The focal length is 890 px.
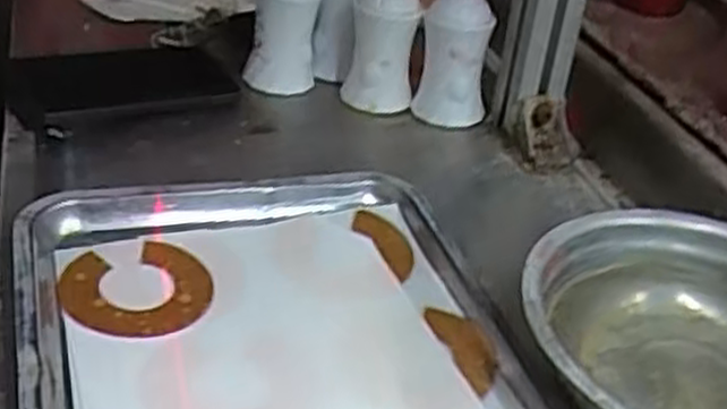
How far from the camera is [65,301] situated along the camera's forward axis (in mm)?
494

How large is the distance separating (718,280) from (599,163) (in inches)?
8.90

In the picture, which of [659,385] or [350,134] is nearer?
[659,385]

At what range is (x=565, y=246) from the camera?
52.4 cm

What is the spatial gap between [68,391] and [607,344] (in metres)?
0.294

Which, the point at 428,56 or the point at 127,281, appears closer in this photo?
the point at 127,281

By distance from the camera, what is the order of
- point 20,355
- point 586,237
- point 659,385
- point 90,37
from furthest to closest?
point 90,37 → point 586,237 → point 659,385 → point 20,355

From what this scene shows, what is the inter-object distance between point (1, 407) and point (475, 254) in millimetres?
332

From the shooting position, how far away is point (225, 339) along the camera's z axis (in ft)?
1.608

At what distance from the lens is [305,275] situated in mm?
549

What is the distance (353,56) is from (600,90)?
0.667ft

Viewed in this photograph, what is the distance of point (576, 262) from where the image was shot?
53.2 cm

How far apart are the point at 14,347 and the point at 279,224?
19.8cm

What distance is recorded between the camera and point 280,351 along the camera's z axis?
488 millimetres

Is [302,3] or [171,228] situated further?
[302,3]

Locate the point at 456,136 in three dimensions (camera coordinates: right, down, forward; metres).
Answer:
(0.076, -0.055, 0.725)

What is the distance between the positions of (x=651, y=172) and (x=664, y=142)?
1.29 inches

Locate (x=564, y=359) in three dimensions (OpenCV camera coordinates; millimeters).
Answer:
(95, 74, 425)

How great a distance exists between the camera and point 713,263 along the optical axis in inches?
21.42

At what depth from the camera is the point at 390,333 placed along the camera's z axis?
504 millimetres

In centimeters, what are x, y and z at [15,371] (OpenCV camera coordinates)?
(-16.7, 8.0, 42.7)

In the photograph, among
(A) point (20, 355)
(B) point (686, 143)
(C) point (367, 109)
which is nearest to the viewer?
(A) point (20, 355)

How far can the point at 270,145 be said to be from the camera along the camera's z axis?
71.4 cm
